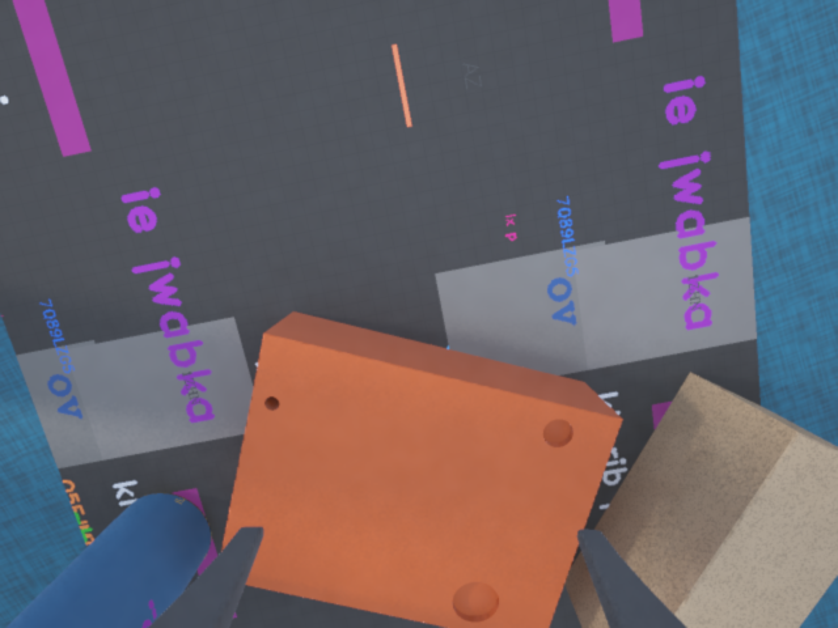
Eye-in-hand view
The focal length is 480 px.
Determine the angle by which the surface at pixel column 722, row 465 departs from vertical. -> 0 deg.
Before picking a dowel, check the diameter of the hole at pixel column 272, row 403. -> 0.7 cm.
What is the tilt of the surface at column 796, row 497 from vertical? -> 90 deg.
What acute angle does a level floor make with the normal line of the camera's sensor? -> 79 deg.
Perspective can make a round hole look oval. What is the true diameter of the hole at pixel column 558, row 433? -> 1.4 cm.
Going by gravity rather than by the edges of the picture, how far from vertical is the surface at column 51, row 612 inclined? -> 0 deg.
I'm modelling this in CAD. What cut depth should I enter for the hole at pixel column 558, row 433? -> 0.4 cm.
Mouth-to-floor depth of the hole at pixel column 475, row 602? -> 0.4 cm.
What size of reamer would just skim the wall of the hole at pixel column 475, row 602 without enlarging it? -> 2.3 cm.
